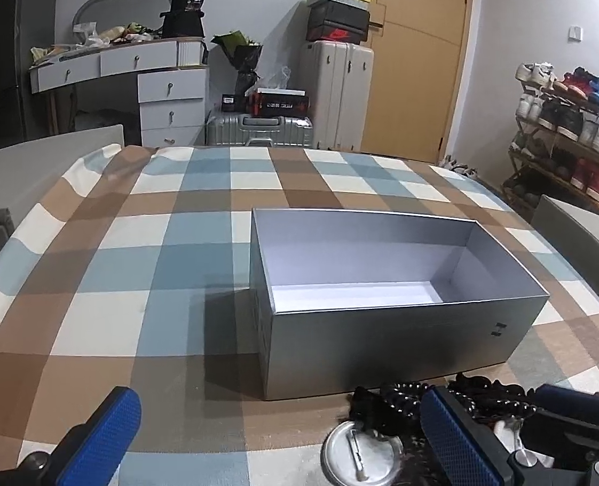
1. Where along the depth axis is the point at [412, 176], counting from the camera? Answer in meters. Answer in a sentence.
The range from the camera to the point at [412, 176] is 0.539 m.
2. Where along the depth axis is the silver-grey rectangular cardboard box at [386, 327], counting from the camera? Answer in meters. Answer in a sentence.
The range from the camera to the silver-grey rectangular cardboard box at [386, 327] is 0.148 m.
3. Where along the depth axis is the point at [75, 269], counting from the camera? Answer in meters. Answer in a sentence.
The range from the camera to the point at [75, 269] is 0.233 m.
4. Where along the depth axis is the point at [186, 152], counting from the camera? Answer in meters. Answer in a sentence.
The range from the camera to the point at [186, 152] is 0.514 m.
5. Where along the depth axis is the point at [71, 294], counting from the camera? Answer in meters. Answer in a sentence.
The range from the camera to the point at [71, 294] is 0.207 m.
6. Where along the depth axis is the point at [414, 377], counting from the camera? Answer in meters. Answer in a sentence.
The range from the camera to the point at [414, 377] is 0.176 m.
